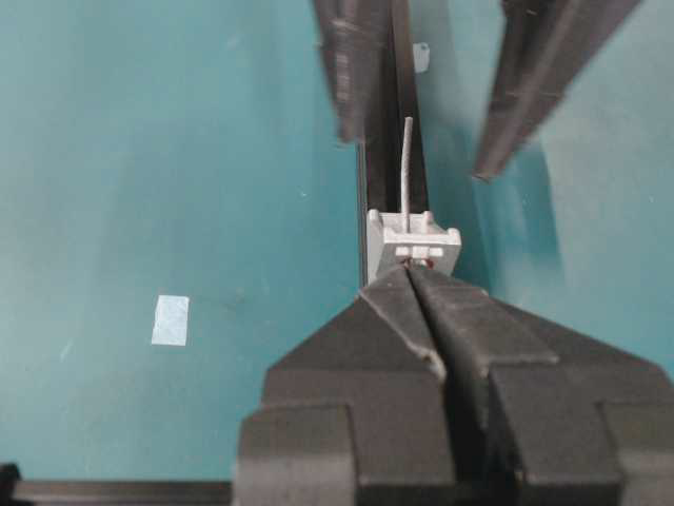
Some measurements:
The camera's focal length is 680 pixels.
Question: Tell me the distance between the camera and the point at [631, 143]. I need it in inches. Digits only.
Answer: 11

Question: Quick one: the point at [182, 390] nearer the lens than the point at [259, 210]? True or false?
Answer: true

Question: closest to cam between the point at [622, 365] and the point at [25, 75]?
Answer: point at [622, 365]

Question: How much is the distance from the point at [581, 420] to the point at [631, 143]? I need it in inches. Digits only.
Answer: 9

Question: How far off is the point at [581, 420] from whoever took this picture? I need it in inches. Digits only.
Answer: 3

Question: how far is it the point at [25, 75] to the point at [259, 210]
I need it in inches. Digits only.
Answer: 5

